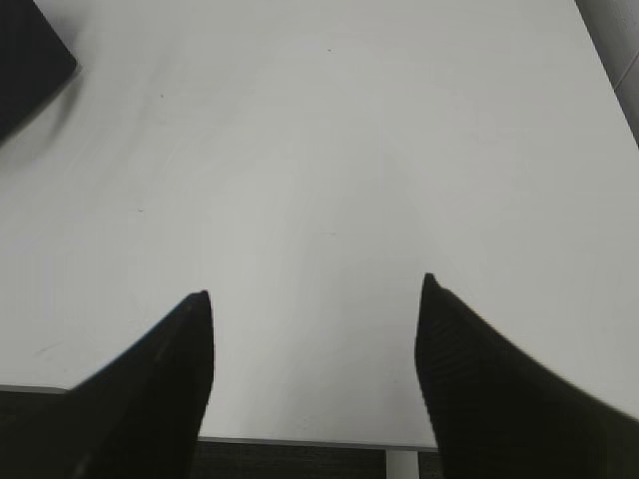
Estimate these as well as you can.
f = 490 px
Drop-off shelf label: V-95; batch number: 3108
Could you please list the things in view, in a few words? White tabletop, two dark gripper fingers, dark object at upper left
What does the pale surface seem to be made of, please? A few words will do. Possibly laminate or painted board
What 3D move, in the hand's own frame, puts the fingertips on the point located at 25,65 in metres? 0.248 m left, 0.019 m up, 0.356 m forward.
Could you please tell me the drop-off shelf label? V-95
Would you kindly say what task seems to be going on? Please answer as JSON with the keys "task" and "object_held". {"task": "unclear; the open gripper is over a mostly empty surface", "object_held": null}
